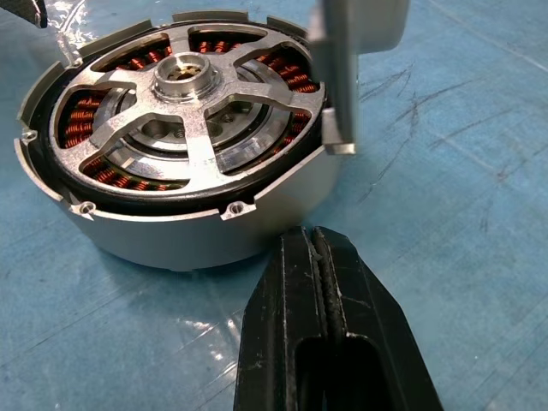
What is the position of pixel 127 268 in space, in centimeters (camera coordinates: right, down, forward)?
(-4.4, 1.9, 10.4)

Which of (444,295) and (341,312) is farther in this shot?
(444,295)

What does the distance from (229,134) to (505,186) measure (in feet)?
0.32

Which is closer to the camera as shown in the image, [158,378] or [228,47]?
[158,378]

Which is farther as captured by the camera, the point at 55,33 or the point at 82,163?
the point at 55,33

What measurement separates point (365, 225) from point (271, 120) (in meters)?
0.04

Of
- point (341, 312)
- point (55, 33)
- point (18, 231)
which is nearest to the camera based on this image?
point (341, 312)

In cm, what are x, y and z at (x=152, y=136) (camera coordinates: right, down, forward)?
(-3.4, -2.1, 10.0)

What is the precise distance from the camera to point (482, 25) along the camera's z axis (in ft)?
0.60

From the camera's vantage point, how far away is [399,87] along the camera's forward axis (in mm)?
150

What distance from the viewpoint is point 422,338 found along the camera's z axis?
88 millimetres

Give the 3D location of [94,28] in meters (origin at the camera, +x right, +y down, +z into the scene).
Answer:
(-0.101, -0.103, 0.193)

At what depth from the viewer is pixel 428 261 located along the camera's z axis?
3.97 inches

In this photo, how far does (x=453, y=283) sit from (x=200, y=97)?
0.297ft

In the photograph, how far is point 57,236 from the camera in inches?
4.41

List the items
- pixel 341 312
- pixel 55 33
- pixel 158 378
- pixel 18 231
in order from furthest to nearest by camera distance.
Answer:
pixel 55 33
pixel 18 231
pixel 158 378
pixel 341 312

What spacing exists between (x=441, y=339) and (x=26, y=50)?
232mm

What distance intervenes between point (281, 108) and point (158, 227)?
0.156 feet

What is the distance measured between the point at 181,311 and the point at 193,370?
0.02 metres

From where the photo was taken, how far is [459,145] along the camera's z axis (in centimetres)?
12.8

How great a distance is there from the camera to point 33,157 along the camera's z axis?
0.10 m

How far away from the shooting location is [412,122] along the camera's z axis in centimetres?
13.6

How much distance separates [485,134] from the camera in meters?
0.13
